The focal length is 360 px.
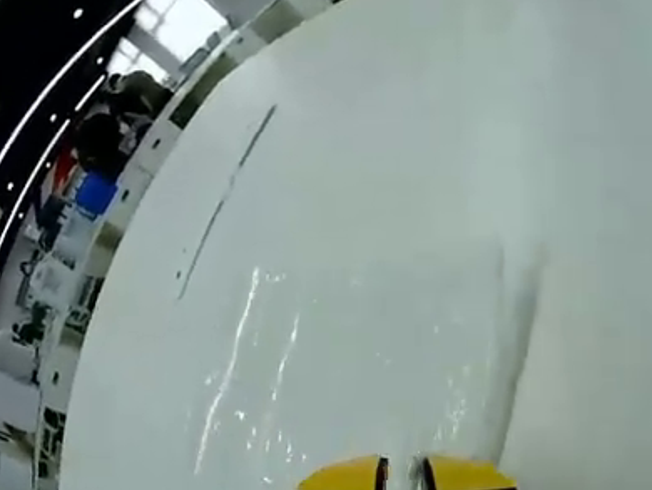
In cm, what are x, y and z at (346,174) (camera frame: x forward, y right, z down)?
(28.0, 1.5, -5.6)

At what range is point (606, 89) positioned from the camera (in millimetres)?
160

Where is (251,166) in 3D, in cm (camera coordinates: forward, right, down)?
(43.0, -9.4, -9.8)

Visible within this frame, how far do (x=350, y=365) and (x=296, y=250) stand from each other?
0.11m

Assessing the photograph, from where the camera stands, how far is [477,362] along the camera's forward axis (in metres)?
0.14

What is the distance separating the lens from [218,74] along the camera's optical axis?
280.3 centimetres

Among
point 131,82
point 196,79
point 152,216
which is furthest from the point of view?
point 131,82

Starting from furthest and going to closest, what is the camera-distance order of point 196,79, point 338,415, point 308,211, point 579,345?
point 196,79 > point 308,211 > point 338,415 > point 579,345

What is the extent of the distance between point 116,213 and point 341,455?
2.23m

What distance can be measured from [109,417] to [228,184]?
0.39 meters

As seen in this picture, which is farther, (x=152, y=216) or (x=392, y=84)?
(x=152, y=216)

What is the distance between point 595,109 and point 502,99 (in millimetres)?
69

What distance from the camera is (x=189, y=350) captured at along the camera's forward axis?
0.32 metres

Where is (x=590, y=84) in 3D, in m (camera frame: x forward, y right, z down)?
(0.170, 0.166, -0.117)

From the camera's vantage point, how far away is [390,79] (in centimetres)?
32.5

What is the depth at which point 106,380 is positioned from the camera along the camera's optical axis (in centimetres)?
50.0

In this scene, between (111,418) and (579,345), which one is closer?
(579,345)

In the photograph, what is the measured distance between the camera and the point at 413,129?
256mm

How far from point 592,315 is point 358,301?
0.13 meters

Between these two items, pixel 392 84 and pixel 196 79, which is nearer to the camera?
pixel 392 84

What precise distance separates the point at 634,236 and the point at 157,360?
1.433 feet

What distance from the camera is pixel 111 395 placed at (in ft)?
1.48

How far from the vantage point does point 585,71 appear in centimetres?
17.7
